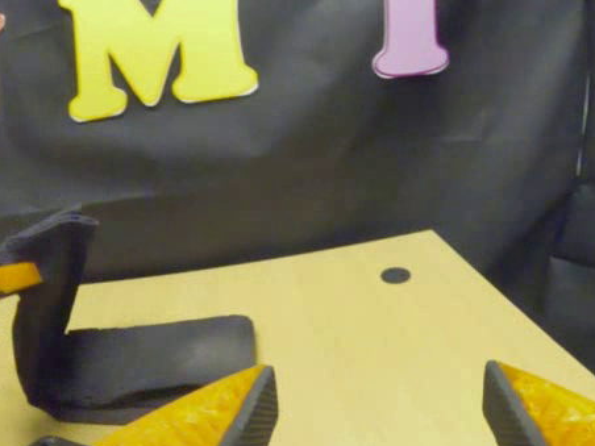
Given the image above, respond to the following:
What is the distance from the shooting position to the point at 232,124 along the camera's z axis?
0.778 metres

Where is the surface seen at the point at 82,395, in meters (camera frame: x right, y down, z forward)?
(-0.318, 0.275, 0.495)

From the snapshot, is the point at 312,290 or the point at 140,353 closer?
the point at 140,353

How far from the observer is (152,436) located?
0.101m

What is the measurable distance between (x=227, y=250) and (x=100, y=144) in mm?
368

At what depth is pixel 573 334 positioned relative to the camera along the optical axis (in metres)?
1.025

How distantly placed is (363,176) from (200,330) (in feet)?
1.620

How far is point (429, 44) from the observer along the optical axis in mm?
762

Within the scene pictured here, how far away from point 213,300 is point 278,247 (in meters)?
0.211

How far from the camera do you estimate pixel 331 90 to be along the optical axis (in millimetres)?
780

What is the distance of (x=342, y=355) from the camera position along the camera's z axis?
590 millimetres

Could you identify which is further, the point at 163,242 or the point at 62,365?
the point at 163,242

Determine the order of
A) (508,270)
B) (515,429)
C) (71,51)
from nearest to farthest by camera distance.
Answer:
(515,429) < (71,51) < (508,270)

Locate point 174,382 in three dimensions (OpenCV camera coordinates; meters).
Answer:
(-0.174, 0.241, 0.514)

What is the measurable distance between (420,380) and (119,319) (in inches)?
21.99

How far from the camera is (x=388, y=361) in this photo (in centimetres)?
56.5

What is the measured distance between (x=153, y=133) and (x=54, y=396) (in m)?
0.550

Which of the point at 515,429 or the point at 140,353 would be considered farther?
the point at 140,353

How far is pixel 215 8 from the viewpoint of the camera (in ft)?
2.223

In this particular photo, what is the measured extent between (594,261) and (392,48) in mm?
828

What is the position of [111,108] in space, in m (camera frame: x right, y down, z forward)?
(-0.367, -0.238, 0.724)

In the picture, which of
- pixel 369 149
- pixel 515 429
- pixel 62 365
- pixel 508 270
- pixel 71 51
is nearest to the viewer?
pixel 515 429

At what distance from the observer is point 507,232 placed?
3.183ft
